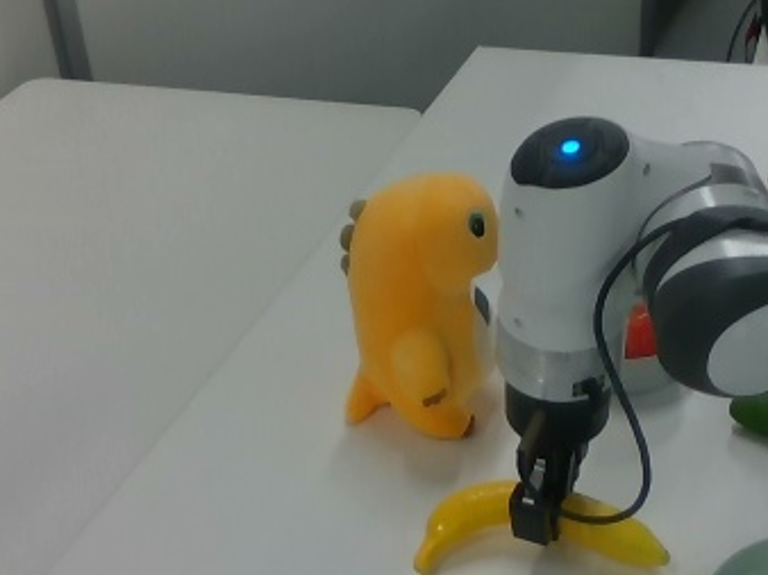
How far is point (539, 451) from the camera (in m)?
0.97
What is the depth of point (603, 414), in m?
0.97
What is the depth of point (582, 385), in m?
0.92
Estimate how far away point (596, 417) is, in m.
0.96
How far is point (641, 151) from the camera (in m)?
0.83
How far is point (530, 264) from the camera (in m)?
0.85
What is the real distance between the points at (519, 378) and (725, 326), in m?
0.18
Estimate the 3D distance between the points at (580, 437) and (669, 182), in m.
0.20
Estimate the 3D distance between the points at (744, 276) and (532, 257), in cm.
13.0
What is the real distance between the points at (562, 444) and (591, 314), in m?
0.12
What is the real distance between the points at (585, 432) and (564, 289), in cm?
14.4
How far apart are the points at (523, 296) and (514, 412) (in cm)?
11.8
